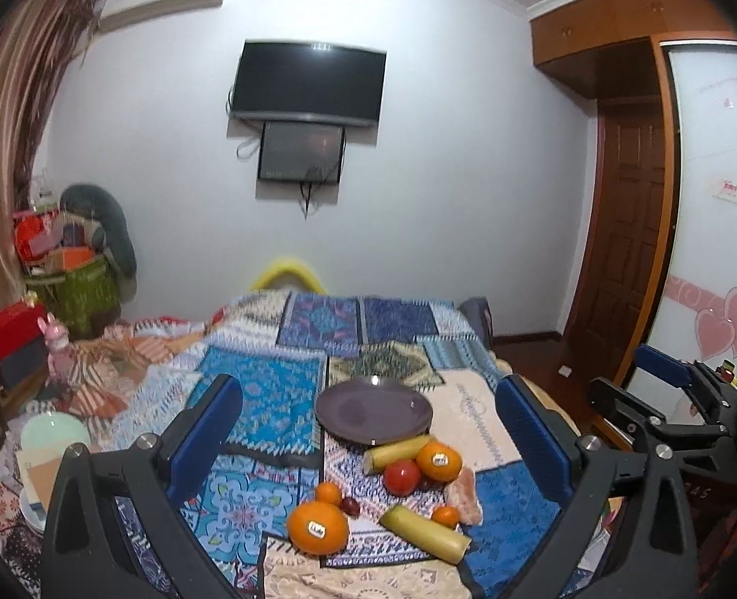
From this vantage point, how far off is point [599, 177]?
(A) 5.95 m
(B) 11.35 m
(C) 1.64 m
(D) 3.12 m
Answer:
C
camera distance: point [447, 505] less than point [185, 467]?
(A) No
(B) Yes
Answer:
A
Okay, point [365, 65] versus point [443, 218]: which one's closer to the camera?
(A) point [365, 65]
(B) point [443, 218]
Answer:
A
